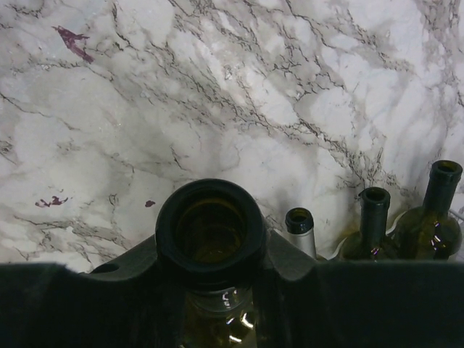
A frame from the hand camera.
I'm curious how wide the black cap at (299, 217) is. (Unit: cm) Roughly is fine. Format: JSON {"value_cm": 3}
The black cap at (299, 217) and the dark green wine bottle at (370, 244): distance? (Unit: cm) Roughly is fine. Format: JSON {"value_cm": 11}
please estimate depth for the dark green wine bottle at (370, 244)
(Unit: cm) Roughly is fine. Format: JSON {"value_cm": 34}
